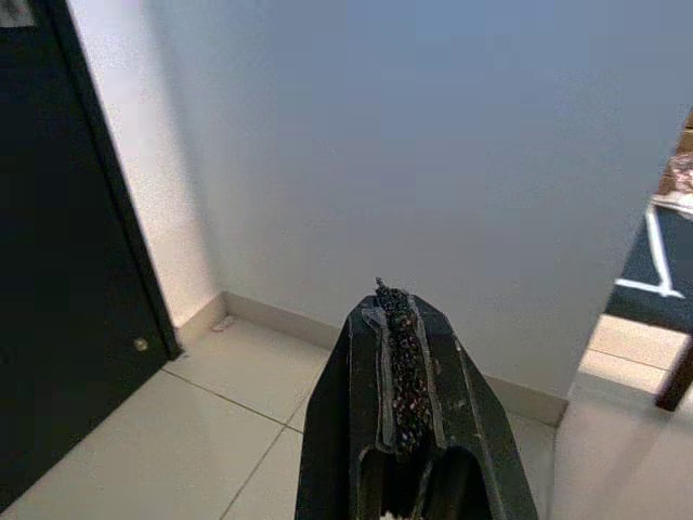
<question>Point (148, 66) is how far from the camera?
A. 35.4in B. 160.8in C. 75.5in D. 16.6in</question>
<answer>A. 35.4in</answer>
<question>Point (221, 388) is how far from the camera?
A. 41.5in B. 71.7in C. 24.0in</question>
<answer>A. 41.5in</answer>
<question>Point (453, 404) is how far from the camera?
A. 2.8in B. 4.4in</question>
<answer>A. 2.8in</answer>
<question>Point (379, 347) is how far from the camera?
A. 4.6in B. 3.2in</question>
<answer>B. 3.2in</answer>
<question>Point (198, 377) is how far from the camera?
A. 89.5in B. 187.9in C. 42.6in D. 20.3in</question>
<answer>C. 42.6in</answer>
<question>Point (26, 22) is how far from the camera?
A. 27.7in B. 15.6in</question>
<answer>A. 27.7in</answer>
